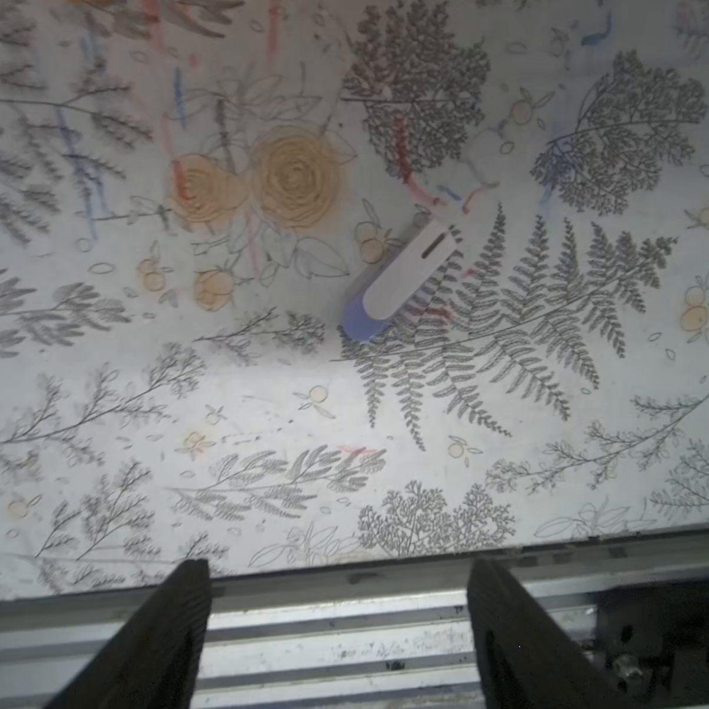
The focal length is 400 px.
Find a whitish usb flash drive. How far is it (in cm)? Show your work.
Position in the image: (381, 299)
Opposite edges: (347, 334), (449, 231)
Apparent span = sqrt((449 - 347)^2 + (334 - 231)^2) = 145 px
Real span ≈ 6.0 cm
Distance from the camera = focal length * real span / apparent span = 400 * 6.0 / 145 = 16.6 cm
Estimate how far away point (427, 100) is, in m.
0.17
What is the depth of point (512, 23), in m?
0.16
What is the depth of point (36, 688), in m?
0.22
